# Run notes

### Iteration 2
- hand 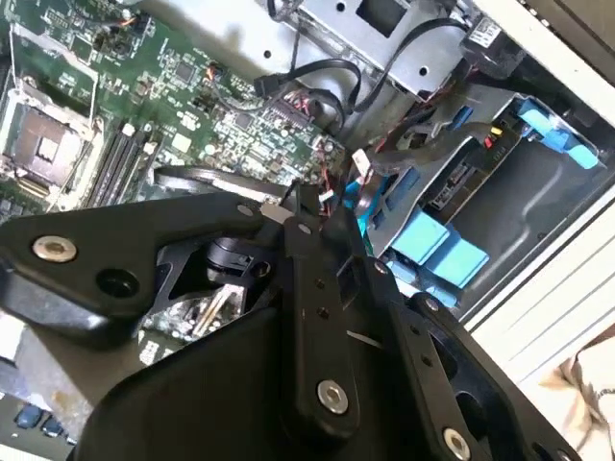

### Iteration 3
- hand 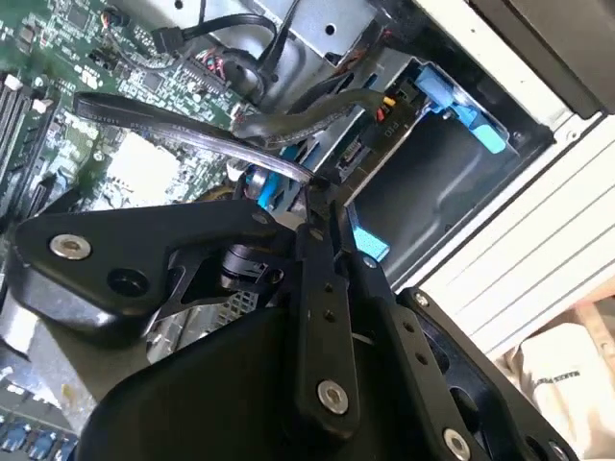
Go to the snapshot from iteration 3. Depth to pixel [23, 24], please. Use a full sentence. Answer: The distance from the camera to pixel [23, 24] comes out to 26.1 centimeters.
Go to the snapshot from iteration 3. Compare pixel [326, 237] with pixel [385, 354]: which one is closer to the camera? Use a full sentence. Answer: Between pixel [385, 354] and pixel [326, 237], the nearer to the camera turns out to be pixel [385, 354].
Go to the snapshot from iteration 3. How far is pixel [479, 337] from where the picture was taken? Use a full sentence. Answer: The camera is separated from pixel [479, 337] by 44.3 centimeters.
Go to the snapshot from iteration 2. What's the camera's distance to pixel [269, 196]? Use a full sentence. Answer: Relative to the camera, pixel [269, 196] sits at a depth of 20.6 centimeters.
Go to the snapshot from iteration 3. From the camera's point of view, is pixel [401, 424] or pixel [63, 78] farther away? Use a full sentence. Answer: In terms of distance to the camera, between pixel [63, 78] and pixel [401, 424] the larger belongs to pixel [63, 78].
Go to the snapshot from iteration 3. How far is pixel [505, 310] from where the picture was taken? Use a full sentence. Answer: Pixel [505, 310] has a depth from the camera of 42.3 centimeters.
